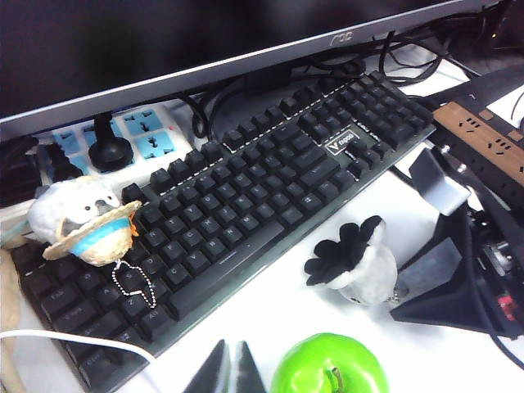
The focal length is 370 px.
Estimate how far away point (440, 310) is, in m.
0.278
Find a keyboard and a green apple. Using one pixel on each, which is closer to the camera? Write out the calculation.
Keyboard: at (226, 209), depth ≈ 33.5 cm
Green apple: at (326, 363), depth ≈ 23.4 cm
Depths: 23.4 < 33.5
Closer to the camera: green apple
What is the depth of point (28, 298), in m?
0.288
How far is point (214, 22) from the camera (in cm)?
26.6
